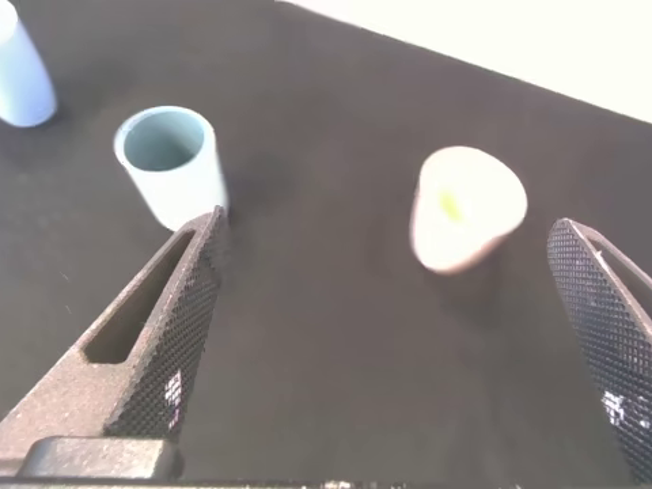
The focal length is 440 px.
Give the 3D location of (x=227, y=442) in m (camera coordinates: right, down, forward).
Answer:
(-0.076, 0.154, 0.348)

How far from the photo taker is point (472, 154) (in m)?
0.37

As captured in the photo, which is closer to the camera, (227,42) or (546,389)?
(546,389)

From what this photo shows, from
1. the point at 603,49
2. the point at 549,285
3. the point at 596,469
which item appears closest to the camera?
the point at 596,469

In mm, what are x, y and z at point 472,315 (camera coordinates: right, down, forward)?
(137, 67, 403)

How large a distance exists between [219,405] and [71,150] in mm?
311

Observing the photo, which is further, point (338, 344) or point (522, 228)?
point (522, 228)

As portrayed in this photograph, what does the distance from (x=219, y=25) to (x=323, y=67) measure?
5.93 inches

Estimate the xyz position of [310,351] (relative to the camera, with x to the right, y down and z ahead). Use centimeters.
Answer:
(-1.3, 9.2, 38.3)

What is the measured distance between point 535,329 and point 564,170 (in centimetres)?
20.5

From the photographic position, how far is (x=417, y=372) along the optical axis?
1.235 feet

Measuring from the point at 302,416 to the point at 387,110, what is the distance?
351 millimetres

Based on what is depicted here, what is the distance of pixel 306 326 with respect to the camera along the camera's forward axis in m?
0.39

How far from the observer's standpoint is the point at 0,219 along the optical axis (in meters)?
0.43

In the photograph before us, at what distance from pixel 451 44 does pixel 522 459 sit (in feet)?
1.64

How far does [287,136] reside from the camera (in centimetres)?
49.5

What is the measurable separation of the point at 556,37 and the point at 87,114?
1.917 ft

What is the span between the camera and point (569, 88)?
560 millimetres

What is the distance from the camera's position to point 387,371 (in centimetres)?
37.6

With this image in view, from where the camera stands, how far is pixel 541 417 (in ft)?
1.18

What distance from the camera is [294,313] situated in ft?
1.31

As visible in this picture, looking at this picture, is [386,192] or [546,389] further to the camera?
[386,192]

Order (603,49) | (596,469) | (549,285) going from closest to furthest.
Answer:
(596,469) → (549,285) → (603,49)
